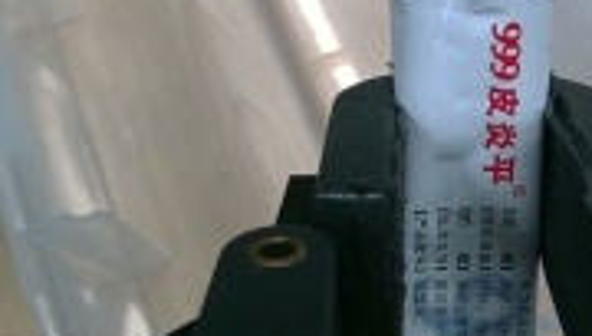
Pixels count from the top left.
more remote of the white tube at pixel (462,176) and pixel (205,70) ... pixel (205,70)
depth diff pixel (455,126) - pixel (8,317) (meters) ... -0.212
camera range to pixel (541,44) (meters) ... 0.088
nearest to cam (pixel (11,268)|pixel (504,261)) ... pixel (504,261)
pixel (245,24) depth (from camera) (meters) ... 0.330
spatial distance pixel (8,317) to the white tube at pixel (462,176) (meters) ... 0.254
